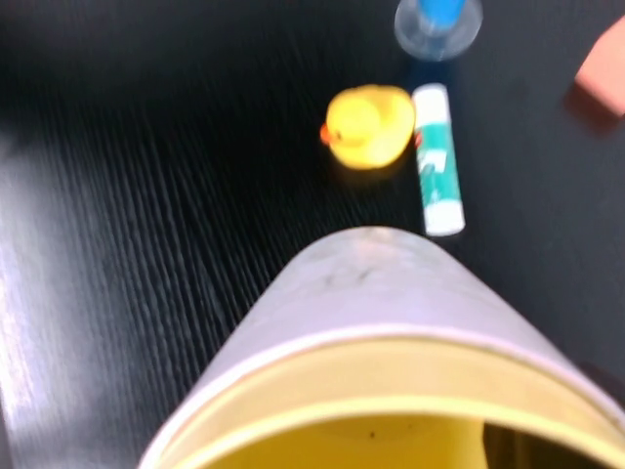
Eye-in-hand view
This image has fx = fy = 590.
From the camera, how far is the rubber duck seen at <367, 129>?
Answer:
Measured from the camera, the rubber duck seen at <367, 129> is 323 millimetres away.
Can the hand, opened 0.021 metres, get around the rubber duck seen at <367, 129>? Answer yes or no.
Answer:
no
